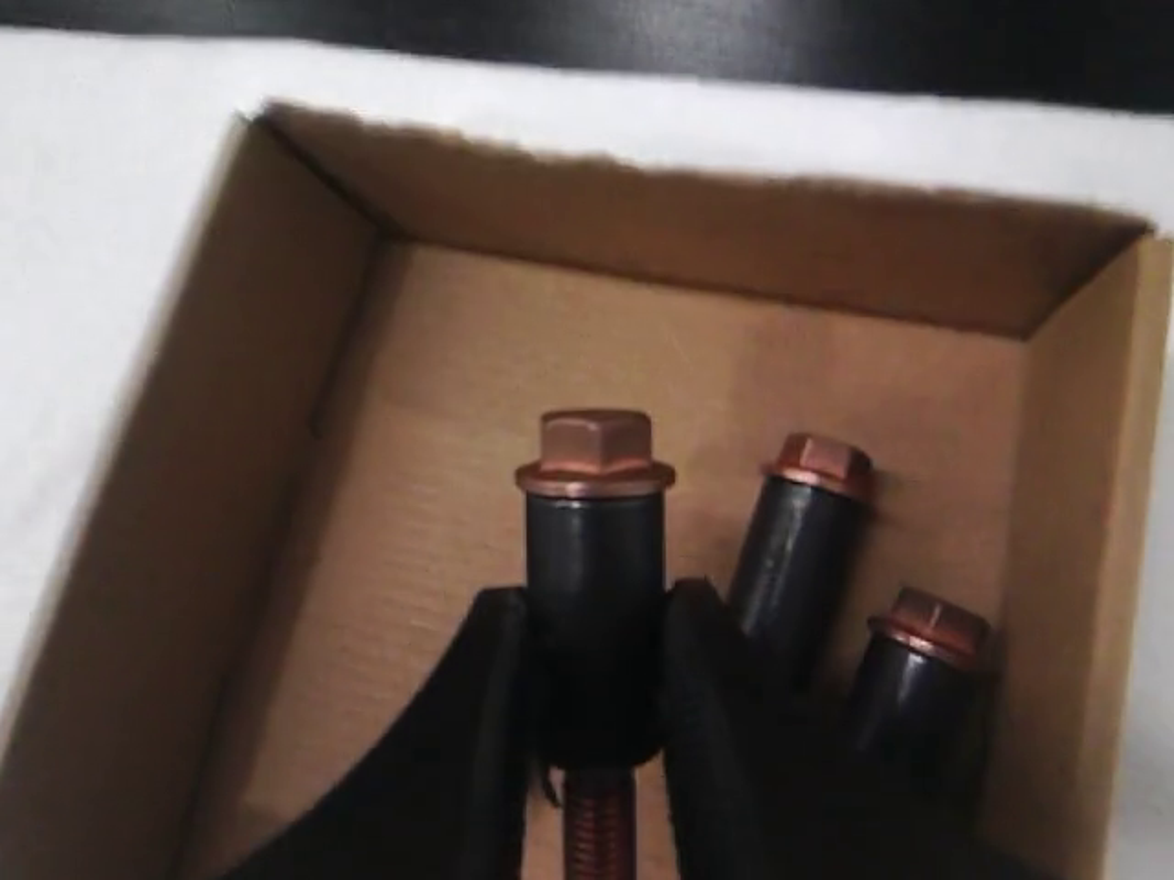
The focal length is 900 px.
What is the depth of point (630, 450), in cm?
11.0
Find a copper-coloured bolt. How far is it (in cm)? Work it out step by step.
Pixel: (597, 450)
Endpoints: (595, 409), (595, 497)
Span in pixels = 497 - 409 = 88 px
True span: about 1.1 cm
Distance from the camera = focal length * true span / span in pixels = 900 * 1.1 / 88 = 11.3 cm
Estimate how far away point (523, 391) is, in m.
0.21
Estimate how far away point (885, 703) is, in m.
0.17
